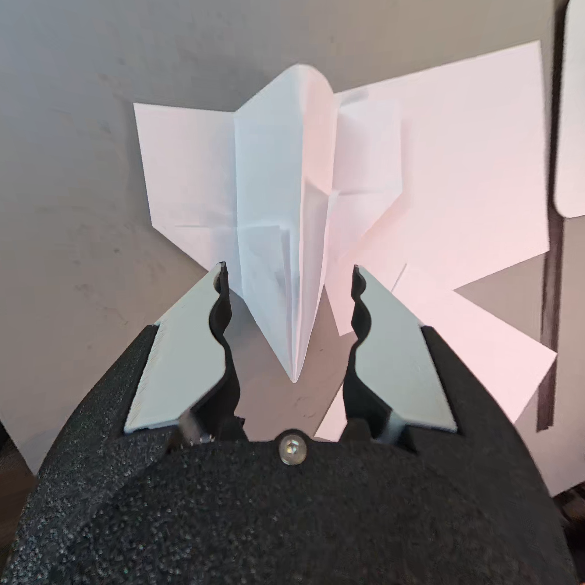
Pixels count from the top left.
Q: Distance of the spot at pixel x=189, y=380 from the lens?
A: 7 cm
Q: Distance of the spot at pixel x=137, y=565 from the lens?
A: 4 cm
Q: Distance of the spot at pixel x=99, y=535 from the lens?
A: 4 cm
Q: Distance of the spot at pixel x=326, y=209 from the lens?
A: 17 cm
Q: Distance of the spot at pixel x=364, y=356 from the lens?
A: 8 cm
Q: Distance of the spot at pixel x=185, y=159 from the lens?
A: 20 cm
